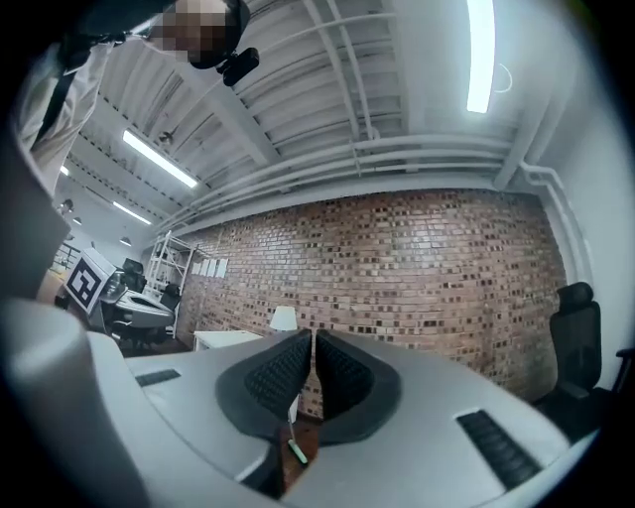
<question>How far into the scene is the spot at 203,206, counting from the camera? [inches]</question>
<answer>~87.1 inches.</answer>
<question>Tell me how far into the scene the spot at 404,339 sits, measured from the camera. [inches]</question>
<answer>~36.6 inches.</answer>
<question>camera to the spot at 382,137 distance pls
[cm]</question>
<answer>~132.3 centimetres.</answer>
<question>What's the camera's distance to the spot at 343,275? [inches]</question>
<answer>~50.8 inches.</answer>
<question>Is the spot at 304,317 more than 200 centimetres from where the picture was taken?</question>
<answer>No.</answer>
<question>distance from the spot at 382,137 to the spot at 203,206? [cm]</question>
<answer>~290.1 centimetres.</answer>
